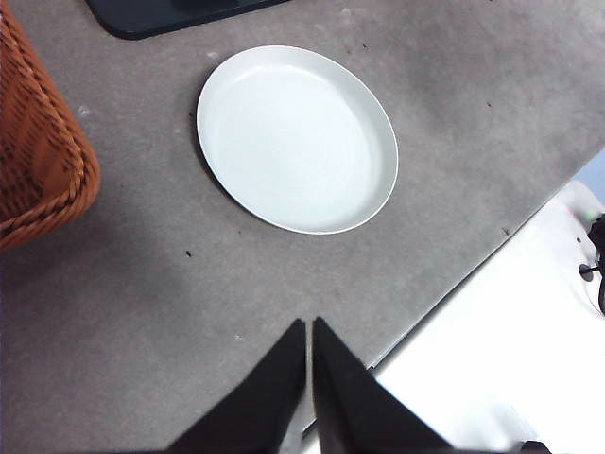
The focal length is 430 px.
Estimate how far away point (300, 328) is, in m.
0.11
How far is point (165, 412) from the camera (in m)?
0.28
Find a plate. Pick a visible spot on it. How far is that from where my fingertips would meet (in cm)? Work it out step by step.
Where the fingertips would meet: at (313, 330), depth ≈ 12.3 cm
Plate: at (228, 85), depth ≈ 38.1 cm
Forward = object depth − fingertip depth = 38.1 − 12.3 = 25.8 cm
Right of the fingertips ≈ -7.3 cm
Down from the fingertips ≈ -15.5 cm
Straight-line distance = √(forward² + right² + down²) = √(25.8² + (-7.3)² + (-15.5)²) = 31.0 cm
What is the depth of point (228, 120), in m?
0.37
